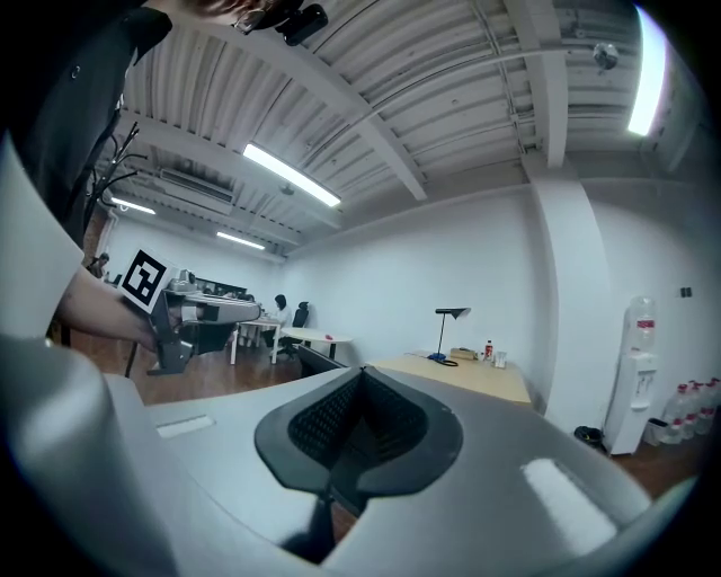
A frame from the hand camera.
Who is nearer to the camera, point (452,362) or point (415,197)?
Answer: point (452,362)
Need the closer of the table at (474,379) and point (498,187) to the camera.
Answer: the table at (474,379)
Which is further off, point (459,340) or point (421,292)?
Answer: point (421,292)
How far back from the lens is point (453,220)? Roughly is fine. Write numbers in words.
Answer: six feet
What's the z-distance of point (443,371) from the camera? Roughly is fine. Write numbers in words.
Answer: four feet
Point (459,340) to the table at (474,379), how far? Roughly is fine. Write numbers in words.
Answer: three feet
